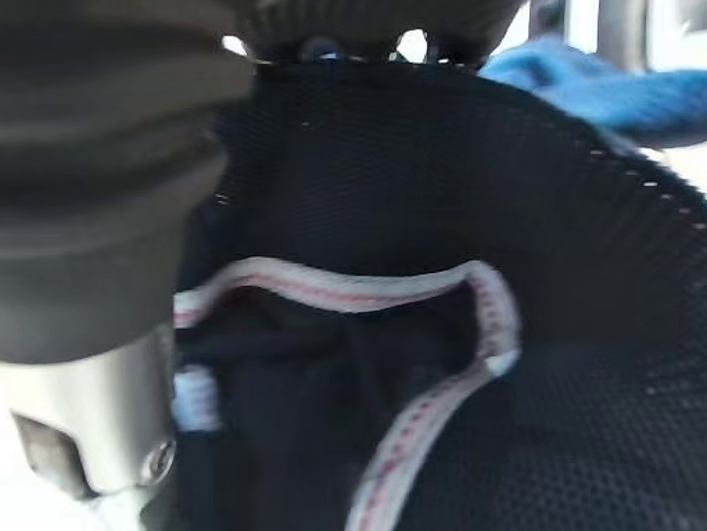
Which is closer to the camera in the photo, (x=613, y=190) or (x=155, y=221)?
(x=155, y=221)

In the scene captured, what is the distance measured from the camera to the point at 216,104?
0.060 meters

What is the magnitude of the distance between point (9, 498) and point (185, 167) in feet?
0.497

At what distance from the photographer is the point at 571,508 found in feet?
0.226

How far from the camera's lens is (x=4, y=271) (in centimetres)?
5.1

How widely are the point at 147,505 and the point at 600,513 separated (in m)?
0.080

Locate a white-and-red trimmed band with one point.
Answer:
(420, 348)

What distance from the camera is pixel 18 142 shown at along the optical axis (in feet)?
0.146

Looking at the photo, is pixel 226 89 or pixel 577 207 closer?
pixel 226 89

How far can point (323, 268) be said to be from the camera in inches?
4.17

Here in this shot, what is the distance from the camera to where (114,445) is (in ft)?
0.234

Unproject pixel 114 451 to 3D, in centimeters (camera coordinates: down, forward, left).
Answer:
(3.3, 7.2, 4.2)

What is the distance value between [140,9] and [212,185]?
24 mm

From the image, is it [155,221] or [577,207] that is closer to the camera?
[155,221]

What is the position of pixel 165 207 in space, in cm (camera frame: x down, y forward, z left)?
(-0.8, 5.8, 2.6)

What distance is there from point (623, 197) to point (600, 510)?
52 millimetres

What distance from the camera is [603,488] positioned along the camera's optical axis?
0.227 feet

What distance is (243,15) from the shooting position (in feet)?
0.193
